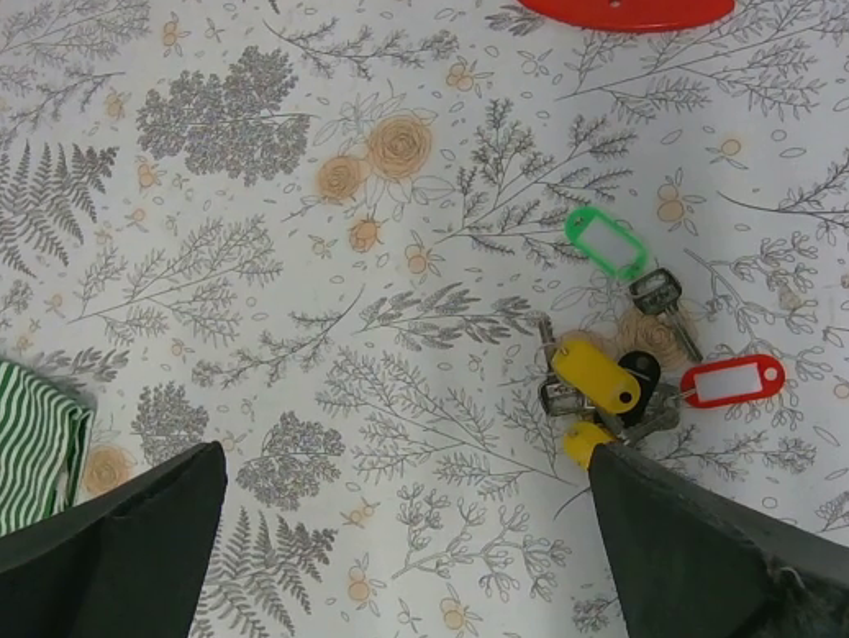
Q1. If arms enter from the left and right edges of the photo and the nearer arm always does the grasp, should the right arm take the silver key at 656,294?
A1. yes

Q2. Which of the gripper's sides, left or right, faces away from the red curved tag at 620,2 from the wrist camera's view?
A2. left

